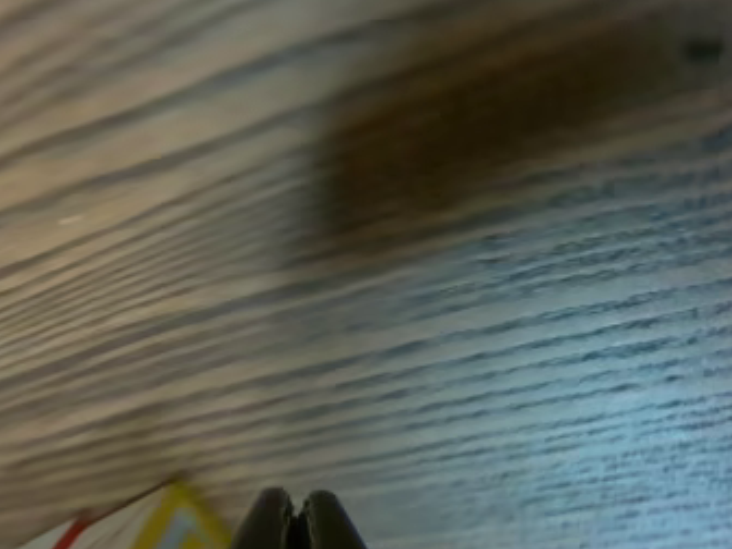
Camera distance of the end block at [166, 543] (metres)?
roughly 0.138 metres
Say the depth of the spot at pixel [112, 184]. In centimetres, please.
roughly 12.4 centimetres
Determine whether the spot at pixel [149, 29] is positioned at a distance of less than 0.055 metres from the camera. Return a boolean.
false
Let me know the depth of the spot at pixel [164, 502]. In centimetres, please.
roughly 14.5 centimetres
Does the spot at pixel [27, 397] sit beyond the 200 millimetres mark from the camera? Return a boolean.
false
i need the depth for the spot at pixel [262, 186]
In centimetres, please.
roughly 11.9 centimetres
